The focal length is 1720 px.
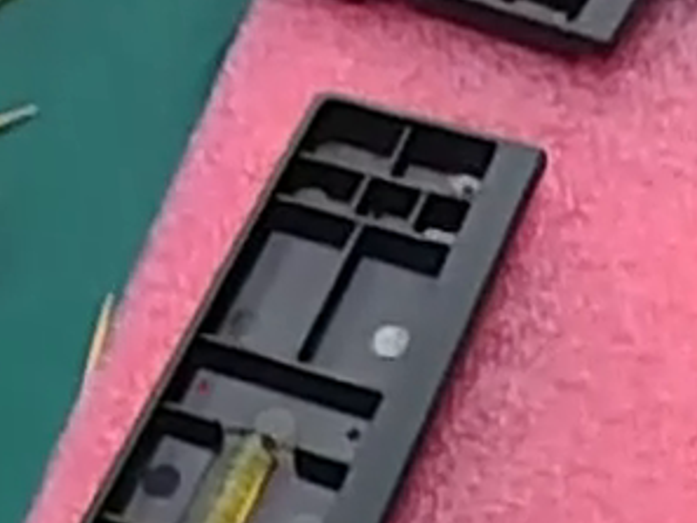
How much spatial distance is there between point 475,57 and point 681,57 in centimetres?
3.8

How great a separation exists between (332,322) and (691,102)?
0.265ft

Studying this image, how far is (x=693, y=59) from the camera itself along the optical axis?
319mm

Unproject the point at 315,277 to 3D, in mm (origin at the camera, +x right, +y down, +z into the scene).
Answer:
(-6, 3, 289)

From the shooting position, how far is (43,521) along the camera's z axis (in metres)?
0.263

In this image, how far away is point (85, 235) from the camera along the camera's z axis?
13.14 inches

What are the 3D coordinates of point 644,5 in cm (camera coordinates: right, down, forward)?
(5.5, -4.7, 32.5)

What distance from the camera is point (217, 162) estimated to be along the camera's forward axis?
0.309m

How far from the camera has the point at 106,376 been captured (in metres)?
0.280

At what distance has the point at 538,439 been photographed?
269mm

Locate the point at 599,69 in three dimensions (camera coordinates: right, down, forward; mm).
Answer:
(45, -35, 316)

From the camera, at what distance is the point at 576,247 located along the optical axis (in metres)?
0.292

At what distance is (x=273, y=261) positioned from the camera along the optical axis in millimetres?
292

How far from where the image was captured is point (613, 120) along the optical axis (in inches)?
12.19
